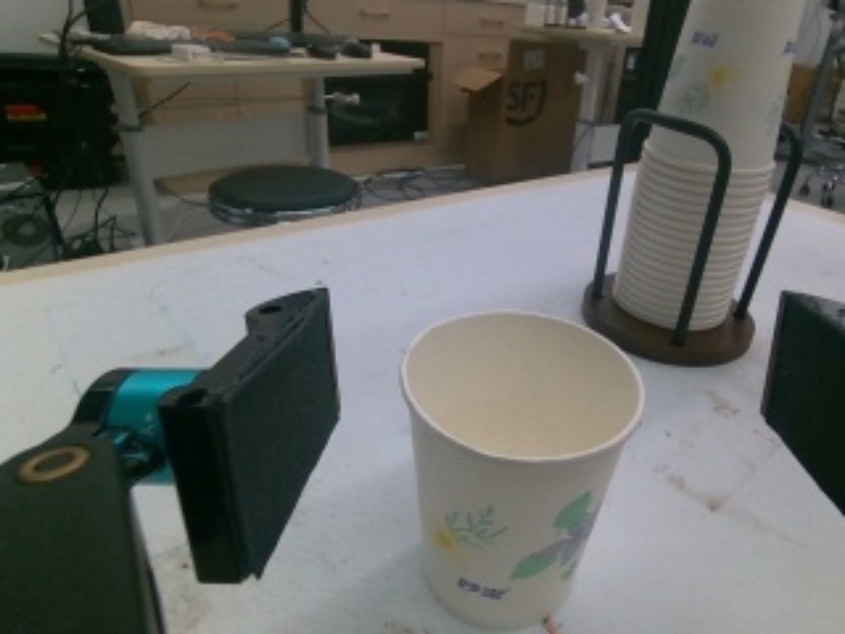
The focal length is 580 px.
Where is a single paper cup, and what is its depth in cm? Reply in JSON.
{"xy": [521, 460], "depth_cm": 13.7}
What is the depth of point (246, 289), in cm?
36.5
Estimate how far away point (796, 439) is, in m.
0.10
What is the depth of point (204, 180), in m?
1.84
